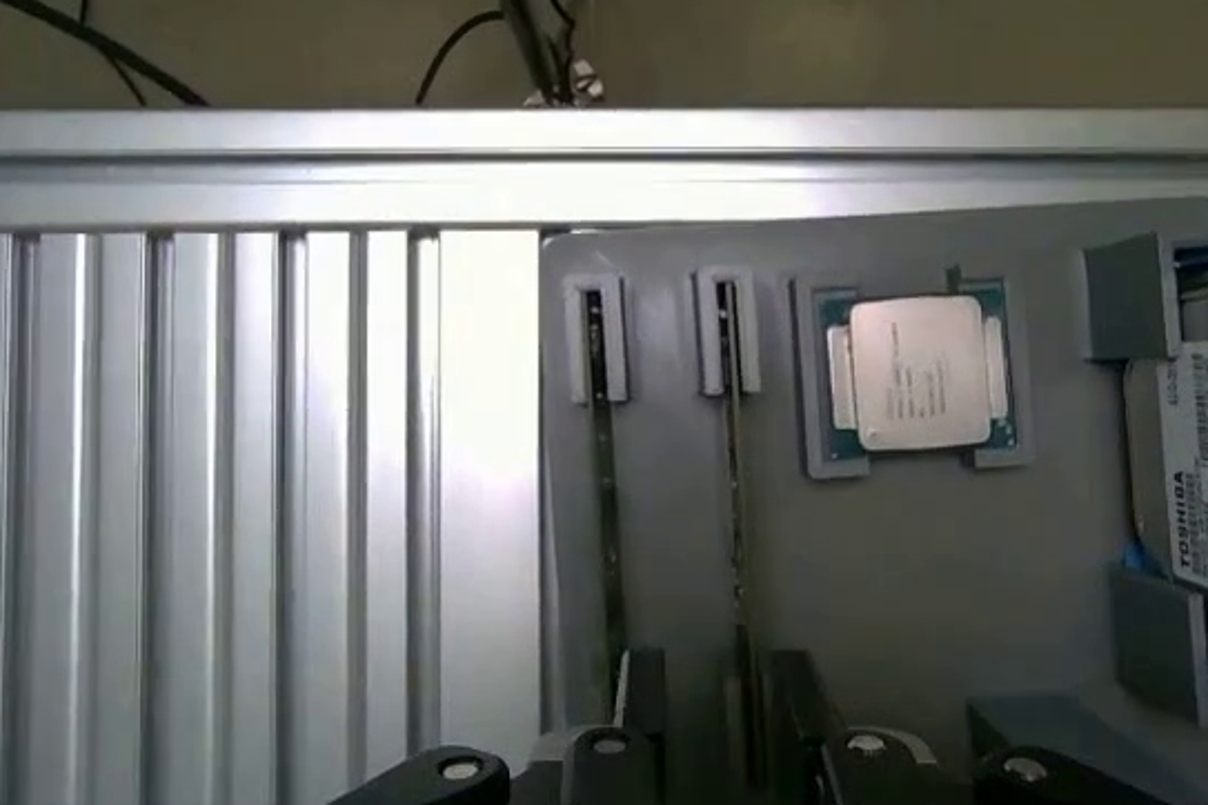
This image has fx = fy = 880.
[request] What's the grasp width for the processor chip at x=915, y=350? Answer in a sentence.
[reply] The processor chip at x=915, y=350 has a width of 38 mm.
